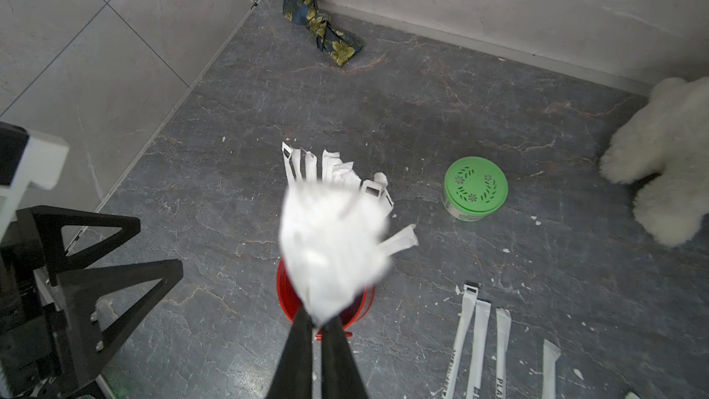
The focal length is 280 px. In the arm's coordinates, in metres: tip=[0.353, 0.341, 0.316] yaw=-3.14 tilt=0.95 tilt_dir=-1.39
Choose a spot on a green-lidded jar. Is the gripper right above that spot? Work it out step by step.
Green-lidded jar: at (475, 186)
Going straight down, the gripper lands at: (376, 313)
Gap right in the image: about 0.131 m
Gap up in the image: about 0.130 m
Image right, in the arm's axes = (cos(yaw), sin(yaw)) = (cos(-3.14), sin(-3.14)) = (-1.000, -0.002)
Image up, in the arm's axes = (-sin(yaw), cos(yaw)) = (0.002, -1.000)
Move = gap right * image right + gap up * image up = 0.131 * (-1.000, -0.002) + 0.130 * (0.002, -1.000) = (-0.131, -0.130) m
New position = tip + move = (0.353, 0.341) + (-0.131, -0.130) = (0.222, 0.211) m
Distance to move = sqrt((-0.131)^2 + (-0.130)^2) = 0.185 m
Lined up (within 0.02 m)? 0.185 >= 0.02, so no
